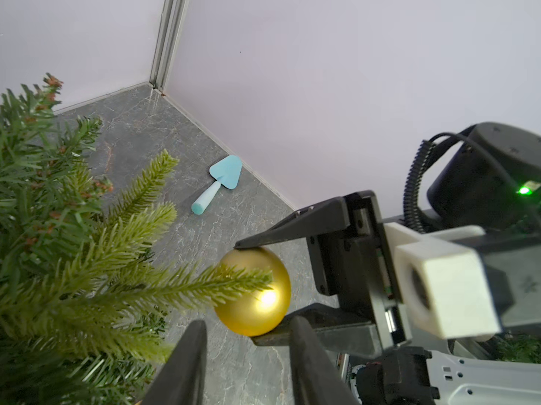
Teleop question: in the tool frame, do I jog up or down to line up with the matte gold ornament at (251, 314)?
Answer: down
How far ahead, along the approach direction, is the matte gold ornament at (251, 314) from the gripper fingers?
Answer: about 0.03 meters
